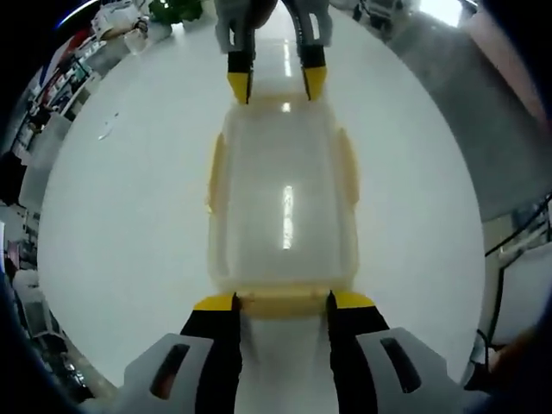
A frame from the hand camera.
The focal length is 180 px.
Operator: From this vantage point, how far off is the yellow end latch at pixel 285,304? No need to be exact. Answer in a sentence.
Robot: The yellow end latch at pixel 285,304 sits 109 mm from the camera.
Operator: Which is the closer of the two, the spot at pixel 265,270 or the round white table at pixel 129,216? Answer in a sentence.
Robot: In the comparison between the spot at pixel 265,270 and the round white table at pixel 129,216, the closer to the camera is the spot at pixel 265,270.
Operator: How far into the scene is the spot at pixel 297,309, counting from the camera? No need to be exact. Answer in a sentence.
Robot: Measured from the camera, the spot at pixel 297,309 is 109 mm away.
